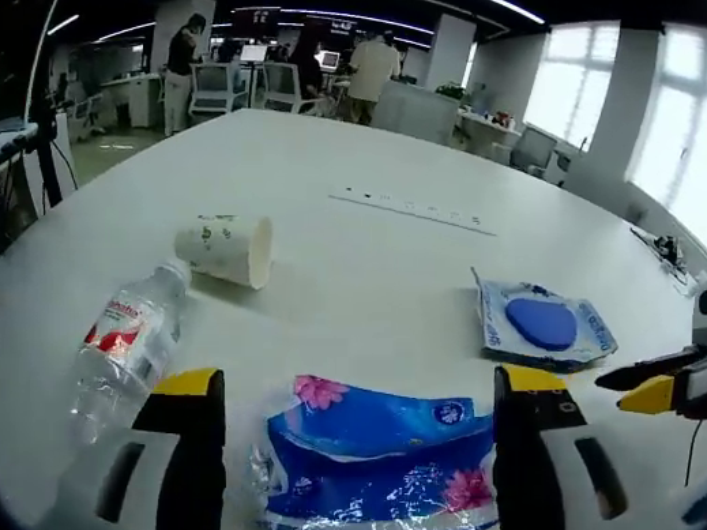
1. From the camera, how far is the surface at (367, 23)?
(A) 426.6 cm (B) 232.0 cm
A
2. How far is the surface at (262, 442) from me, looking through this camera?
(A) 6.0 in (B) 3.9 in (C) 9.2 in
A
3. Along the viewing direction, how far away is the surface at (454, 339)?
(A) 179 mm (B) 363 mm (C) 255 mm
C
